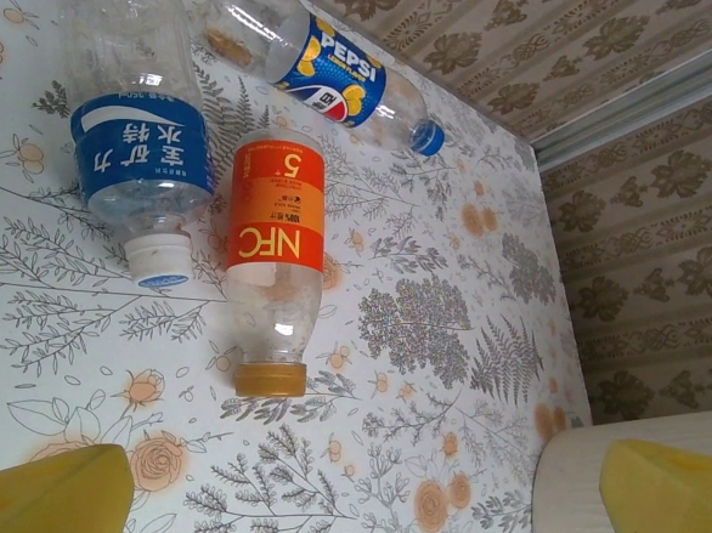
- Imagine wiping the image blank with a sideways stroke beginning at the right border. Does the blue-labelled bottle at 135,96 vanish ahead of the centre point?
- No.
- If I tell the robot to shift its gripper leftward in the camera frame, will that help it reach the gold cap at 259,379?
- Yes.
- If this camera image were flipped horizontally once, which side of the gold cap at 259,379 would the blue-labelled bottle at 135,96 be on: right or left?
- Right.
- Is it false that the white cap at 159,258 sits right of the photo's centre?
- Yes.
